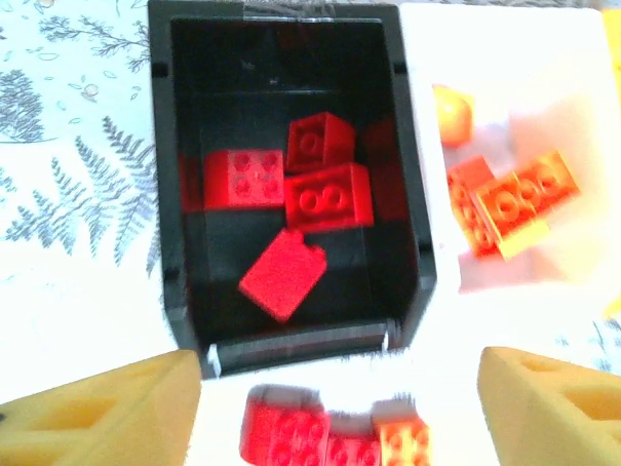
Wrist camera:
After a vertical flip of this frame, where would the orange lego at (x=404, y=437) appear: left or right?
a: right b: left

a

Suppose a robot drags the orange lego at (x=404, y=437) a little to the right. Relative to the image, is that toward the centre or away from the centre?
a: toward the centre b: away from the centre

b

